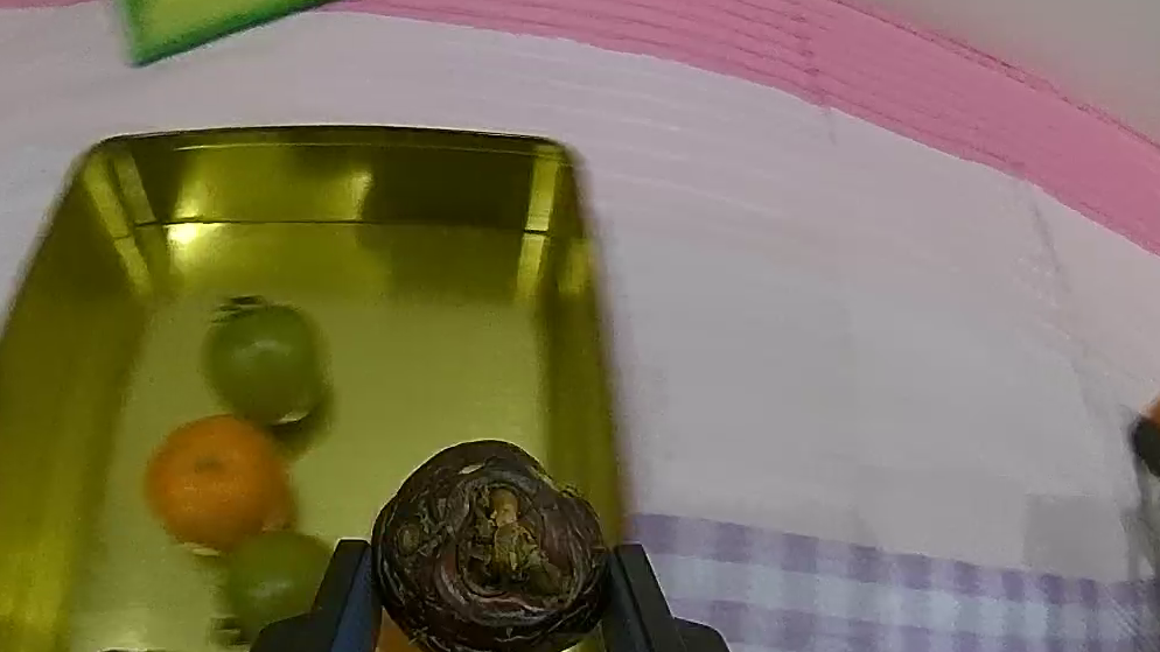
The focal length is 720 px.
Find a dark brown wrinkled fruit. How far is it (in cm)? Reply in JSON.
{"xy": [486, 554], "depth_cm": 10.3}
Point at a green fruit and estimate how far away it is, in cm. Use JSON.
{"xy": [259, 349], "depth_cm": 20.2}
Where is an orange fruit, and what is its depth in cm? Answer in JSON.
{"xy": [214, 476], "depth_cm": 18.0}
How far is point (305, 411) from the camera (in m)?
0.22
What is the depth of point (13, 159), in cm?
27.7
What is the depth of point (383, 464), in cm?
21.9
